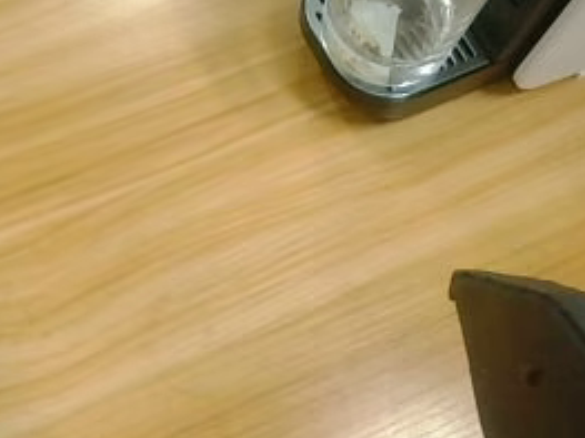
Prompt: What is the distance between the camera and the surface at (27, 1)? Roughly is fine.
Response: 36 centimetres

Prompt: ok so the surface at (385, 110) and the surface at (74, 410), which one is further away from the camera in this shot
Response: the surface at (385, 110)

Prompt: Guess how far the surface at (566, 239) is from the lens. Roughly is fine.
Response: 36 centimetres

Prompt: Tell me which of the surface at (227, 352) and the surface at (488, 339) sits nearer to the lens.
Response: the surface at (488, 339)

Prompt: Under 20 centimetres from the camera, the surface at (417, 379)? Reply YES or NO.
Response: NO

